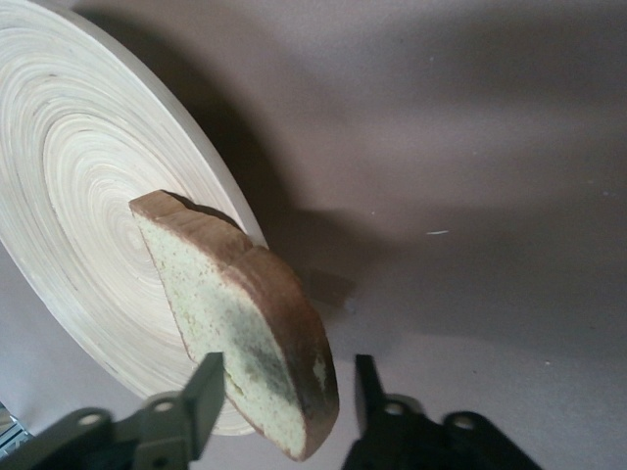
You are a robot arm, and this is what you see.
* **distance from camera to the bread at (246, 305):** 13.8 centimeters
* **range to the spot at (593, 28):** 11.0 centimeters
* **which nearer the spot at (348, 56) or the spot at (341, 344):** the spot at (348, 56)
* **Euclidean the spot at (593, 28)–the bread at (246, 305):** 13.9 centimeters
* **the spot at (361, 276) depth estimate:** 19.7 centimeters
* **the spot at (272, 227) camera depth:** 21.3 centimeters
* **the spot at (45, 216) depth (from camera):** 30.6 centimeters
